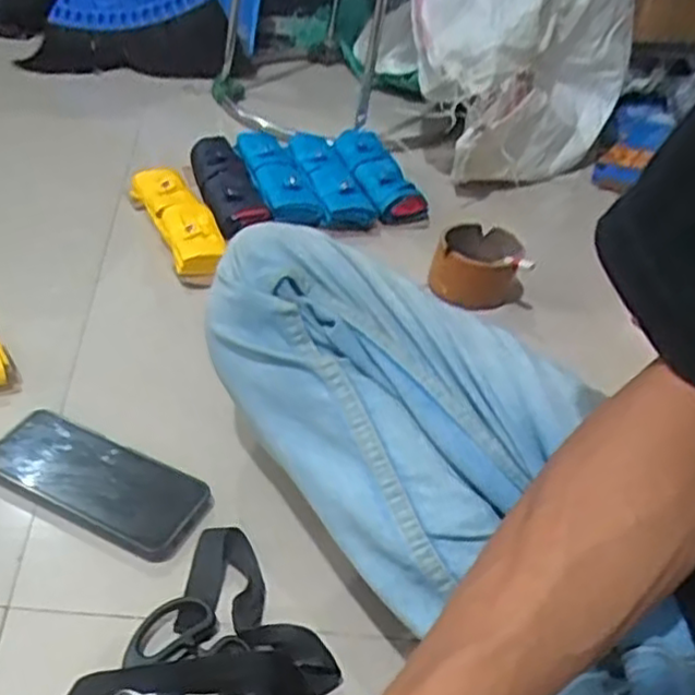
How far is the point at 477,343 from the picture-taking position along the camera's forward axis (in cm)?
51.4

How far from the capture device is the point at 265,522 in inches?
20.88

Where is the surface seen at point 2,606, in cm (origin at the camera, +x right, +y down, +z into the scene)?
(-22.5, 16.8, 43.0)

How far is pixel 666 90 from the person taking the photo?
4.705 feet

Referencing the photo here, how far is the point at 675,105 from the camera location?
55.57 inches

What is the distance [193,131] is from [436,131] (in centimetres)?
37.5

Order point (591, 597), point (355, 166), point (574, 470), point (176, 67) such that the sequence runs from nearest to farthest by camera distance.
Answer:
point (591, 597) → point (574, 470) → point (355, 166) → point (176, 67)

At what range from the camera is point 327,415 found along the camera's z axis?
1.532ft

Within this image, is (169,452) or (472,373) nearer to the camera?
(472,373)

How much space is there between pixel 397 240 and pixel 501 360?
1.543 feet

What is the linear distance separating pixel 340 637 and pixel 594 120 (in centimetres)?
92.9

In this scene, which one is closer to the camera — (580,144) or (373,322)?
(373,322)

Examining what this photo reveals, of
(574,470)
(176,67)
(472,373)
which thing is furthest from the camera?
(176,67)

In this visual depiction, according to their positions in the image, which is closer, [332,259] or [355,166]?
[332,259]

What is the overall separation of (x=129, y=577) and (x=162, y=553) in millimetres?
29

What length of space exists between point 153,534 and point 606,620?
1.002 feet

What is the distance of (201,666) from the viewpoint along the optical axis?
1.223 ft

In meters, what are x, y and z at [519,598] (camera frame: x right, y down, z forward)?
(0.066, 0.099, 0.293)

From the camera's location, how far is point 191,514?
0.512 meters

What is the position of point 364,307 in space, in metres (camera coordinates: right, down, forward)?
(0.007, -0.020, 0.504)

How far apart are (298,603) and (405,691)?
22.1cm

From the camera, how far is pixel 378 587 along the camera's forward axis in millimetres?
429

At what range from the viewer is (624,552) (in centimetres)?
30.8
